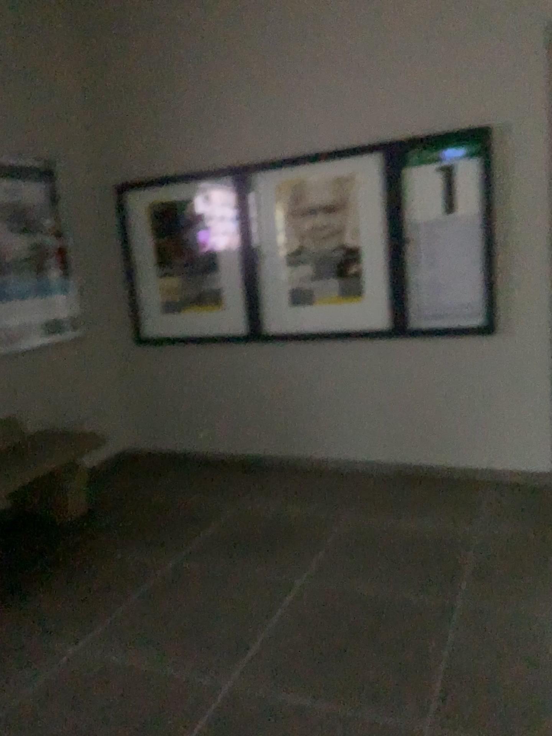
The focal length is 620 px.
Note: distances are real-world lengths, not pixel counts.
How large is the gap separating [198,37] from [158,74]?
36 cm

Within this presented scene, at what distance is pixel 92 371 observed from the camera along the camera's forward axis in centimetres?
449

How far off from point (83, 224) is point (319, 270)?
173 centimetres

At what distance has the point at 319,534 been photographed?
318cm

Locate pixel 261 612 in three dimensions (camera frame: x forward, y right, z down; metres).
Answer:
(2.53, -0.05, 1.03)

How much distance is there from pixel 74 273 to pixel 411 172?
234cm

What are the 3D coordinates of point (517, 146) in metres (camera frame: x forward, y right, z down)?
(3.31, 1.29, -1.14)

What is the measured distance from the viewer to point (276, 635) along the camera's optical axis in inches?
93.2

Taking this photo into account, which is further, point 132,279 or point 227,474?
point 132,279

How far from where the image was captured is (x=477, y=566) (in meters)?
2.75

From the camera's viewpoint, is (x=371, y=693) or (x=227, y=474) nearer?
(x=371, y=693)

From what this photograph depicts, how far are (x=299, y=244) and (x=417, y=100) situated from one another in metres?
1.06

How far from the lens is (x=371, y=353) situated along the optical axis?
3863 mm

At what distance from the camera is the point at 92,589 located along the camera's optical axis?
2.83m

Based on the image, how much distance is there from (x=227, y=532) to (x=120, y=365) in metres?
1.81

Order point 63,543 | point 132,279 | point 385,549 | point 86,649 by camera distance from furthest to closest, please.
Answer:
point 132,279, point 63,543, point 385,549, point 86,649

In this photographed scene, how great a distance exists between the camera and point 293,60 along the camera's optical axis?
12.2ft

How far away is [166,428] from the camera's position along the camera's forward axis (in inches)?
179

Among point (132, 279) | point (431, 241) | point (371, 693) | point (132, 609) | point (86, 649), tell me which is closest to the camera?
point (371, 693)

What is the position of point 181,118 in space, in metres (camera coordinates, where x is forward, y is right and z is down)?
(4.05, -0.61, -1.58)

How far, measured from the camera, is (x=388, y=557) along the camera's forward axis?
2893 mm

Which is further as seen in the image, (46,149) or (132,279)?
(132,279)

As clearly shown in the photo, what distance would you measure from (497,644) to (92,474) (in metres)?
2.95
